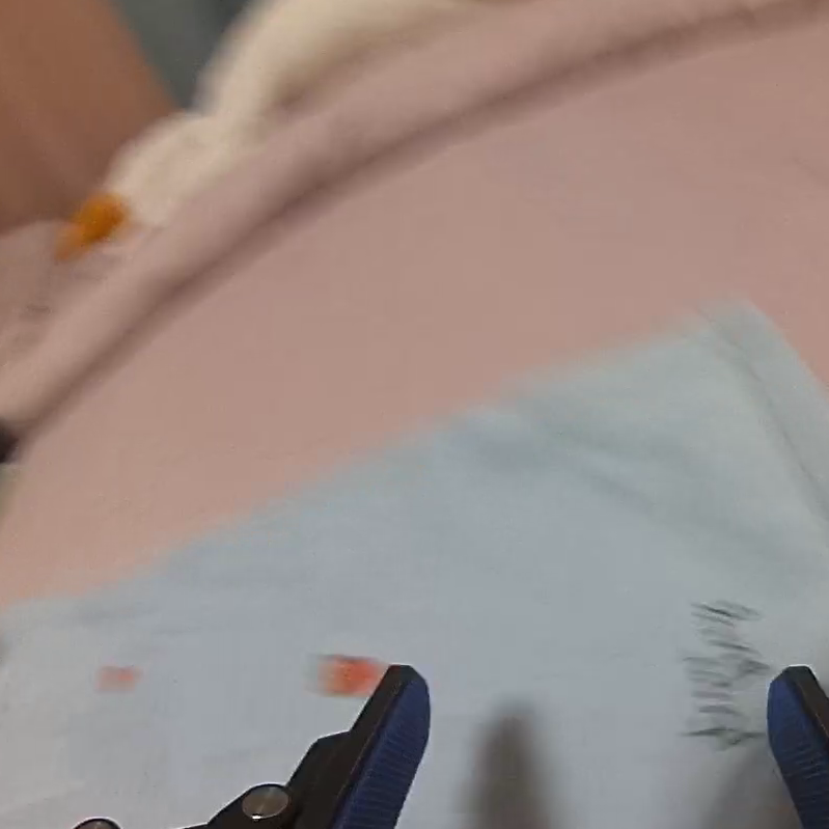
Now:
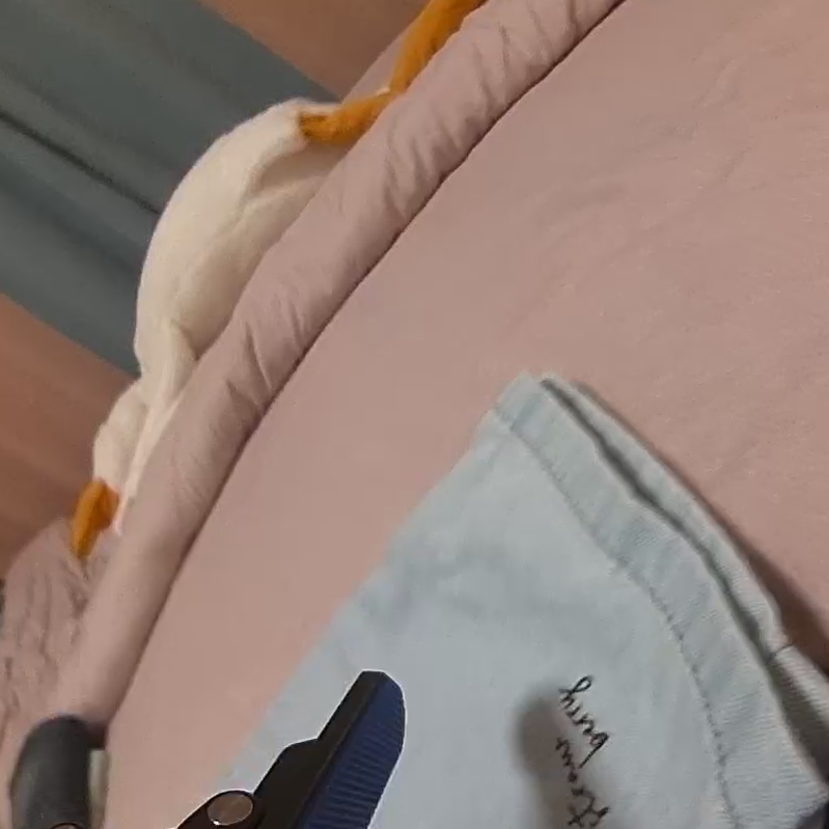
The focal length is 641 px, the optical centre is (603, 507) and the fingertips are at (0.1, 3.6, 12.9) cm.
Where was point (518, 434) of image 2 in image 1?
[738, 356]
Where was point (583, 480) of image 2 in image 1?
[812, 431]
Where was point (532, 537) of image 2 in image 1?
[731, 457]
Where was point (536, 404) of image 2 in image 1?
[771, 349]
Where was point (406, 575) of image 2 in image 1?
[538, 430]
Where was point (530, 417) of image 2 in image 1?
[762, 359]
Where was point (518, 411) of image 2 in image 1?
[745, 337]
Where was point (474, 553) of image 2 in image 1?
[650, 445]
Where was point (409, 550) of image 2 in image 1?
[553, 407]
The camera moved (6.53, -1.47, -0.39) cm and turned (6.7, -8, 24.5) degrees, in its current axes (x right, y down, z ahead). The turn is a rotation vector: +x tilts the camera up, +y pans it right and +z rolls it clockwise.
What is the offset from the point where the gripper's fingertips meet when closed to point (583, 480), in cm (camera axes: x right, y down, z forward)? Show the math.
In image 1: (812, 431)
Lens distortion: small
With the camera's turn undone = (812, 431) rotated by (-6.7, 8, -24.5) degrees = (872, 400)
Shift in x = 872 − 583 = 289 px
Pixels from centre = 872 − 603 = 269 px
Depth = (focal length × move right − pixels from centre × move ahead) ÷ shift = (641 × 6.53 − 269 × (-0.39)) ÷ 289 = (4185.73 − (-104.91)) ÷ 289 = 4290.64 ÷ 289 = 14.8 cm
Right of the camera = (x − centre x) × depth ÷ focal length = (583 − 603) × 14.8 ÷ 641 = -0.5 cm
Down from the camera = (y − centre y) × depth ÷ focal length = (480 − 507) × 14.8 ÷ 641 = -0.6 cm
Offset = (right, down, depth) − fingertips = (-0.5, -0.6, 14.8) − (0.1, 3.6, 12.9) = (-0.6, -4.2, 1.9) cm
Would the fingertips close on that exact spot? no
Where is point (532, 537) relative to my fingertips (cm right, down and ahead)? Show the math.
In image 1: (731, 457)
Lens distortion: small
With the camera's turn undone = (731, 457) rotated by (-6.7, 8, -24.5) degrees = (806, 460)
Shift in x = 806 − 532 = 274 px
Pixels from centre = 806 − 603 = 203 px
Depth = (focal length × move right − pixels from centre × move ahead) ÷ shift = (641 × 6.53 − 203 × (-0.39)) ÷ 274 = (4185.73 − (-79.17)) ÷ 274 = 4264.9 ÷ 274 = 15.6 cm
Right of the camera = (x − centre x) × depth ÷ focal length = (532 − 603) × 15.6 ÷ 641 = -1.7 cm
Down from the camera = (y − centre y) × depth ÷ focal length = (537 − 507) × 15.6 ÷ 641 = 0.7 cm
Offset = (right, down, depth) − fingertips = (-1.7, 0.7, 15.6) − (0.1, 3.6, 12.9) = (-1.8, -2.9, 2.7) cm
Would the fingertips close on that exact spot? no
